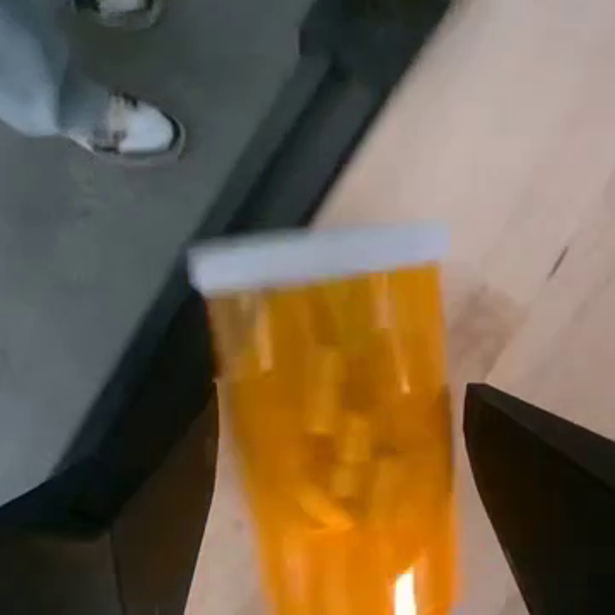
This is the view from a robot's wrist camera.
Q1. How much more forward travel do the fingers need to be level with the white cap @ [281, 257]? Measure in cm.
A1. 1 centimeter

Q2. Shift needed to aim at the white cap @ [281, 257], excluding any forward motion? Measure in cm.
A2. 1 centimeter left, 3 centimeters up

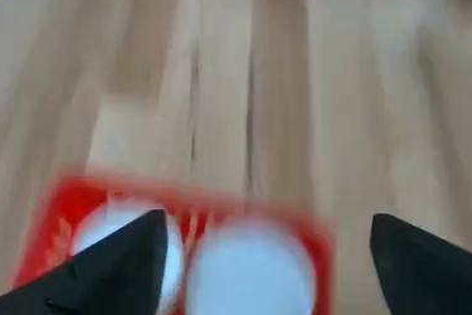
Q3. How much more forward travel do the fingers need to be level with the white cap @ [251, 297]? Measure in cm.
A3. 1 centimeter

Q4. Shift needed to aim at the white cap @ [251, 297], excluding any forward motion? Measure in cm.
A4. 1 centimeter left, 3 centimeters down

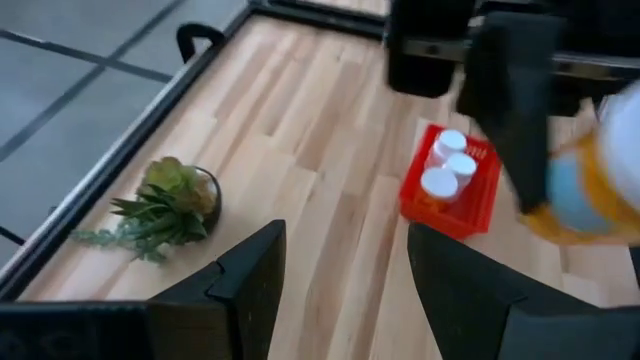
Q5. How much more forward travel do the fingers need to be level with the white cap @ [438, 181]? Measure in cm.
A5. 29 centimeters

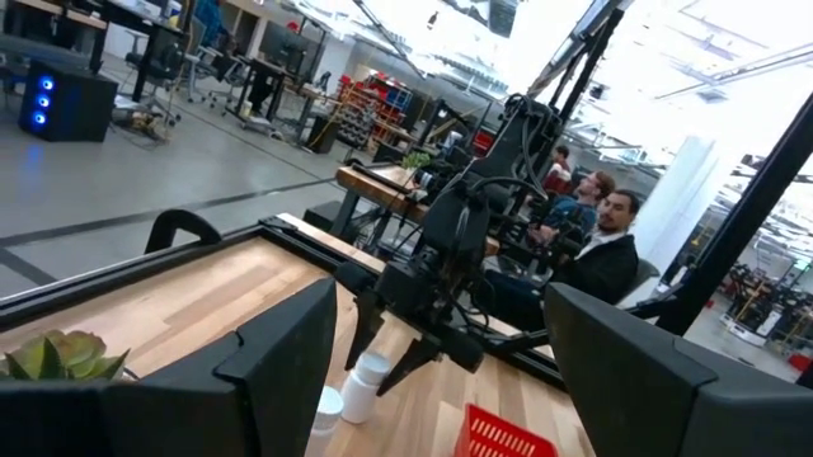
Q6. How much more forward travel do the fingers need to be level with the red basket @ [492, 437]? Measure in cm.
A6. 26 centimeters

